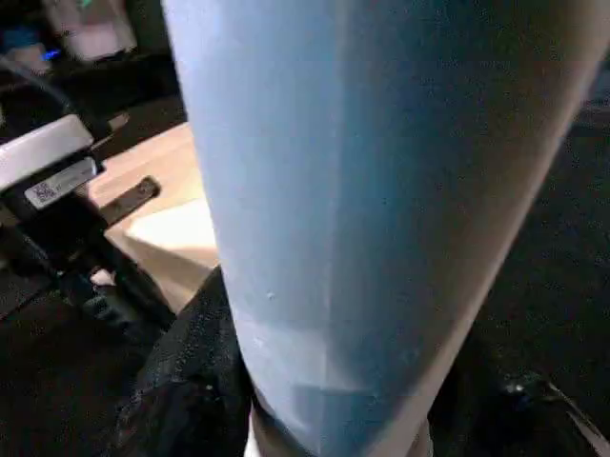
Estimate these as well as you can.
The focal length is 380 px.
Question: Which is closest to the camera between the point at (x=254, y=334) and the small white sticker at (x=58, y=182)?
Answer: I'd say the point at (x=254, y=334).

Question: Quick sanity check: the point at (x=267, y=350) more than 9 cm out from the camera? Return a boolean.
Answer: false

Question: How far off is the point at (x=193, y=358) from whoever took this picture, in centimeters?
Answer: Depth: 7 cm.

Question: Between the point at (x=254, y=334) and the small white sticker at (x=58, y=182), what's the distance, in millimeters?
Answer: I get 152 mm.

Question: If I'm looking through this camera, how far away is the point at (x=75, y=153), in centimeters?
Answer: I'd estimate 17 cm.

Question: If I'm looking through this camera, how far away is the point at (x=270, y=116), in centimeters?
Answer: That's 4 cm.

